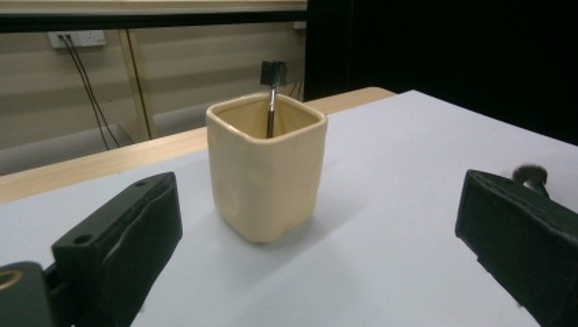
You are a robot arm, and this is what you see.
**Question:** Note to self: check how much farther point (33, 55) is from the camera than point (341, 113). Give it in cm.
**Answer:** From the viewpoint, point (33, 55) is farther than point (341, 113) by approximately 49.3 cm.

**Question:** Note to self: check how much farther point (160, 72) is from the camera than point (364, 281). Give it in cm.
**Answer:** From the viewpoint, point (160, 72) is farther than point (364, 281) by approximately 110.5 cm.

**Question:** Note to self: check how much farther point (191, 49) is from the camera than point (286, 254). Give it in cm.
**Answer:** From the viewpoint, point (191, 49) is farther than point (286, 254) by approximately 112.7 cm.

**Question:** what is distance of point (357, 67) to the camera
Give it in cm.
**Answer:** In camera coordinates, point (357, 67) has a depth of 145.0 cm.

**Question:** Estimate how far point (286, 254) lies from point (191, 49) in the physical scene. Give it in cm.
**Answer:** Point (286, 254) lies at a distance from point (191, 49) of about 136.4 cm.

